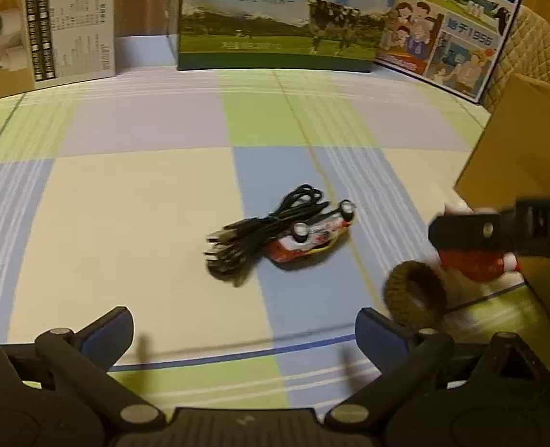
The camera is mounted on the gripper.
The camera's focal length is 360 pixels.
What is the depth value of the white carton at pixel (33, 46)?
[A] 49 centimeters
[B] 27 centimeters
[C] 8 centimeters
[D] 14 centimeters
B
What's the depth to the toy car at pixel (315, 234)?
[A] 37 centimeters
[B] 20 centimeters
B
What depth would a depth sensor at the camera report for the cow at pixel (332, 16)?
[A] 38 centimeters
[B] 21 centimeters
A
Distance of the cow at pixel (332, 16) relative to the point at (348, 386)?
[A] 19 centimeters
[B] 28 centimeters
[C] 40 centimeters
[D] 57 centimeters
C
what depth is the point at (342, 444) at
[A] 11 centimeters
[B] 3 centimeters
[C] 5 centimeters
C
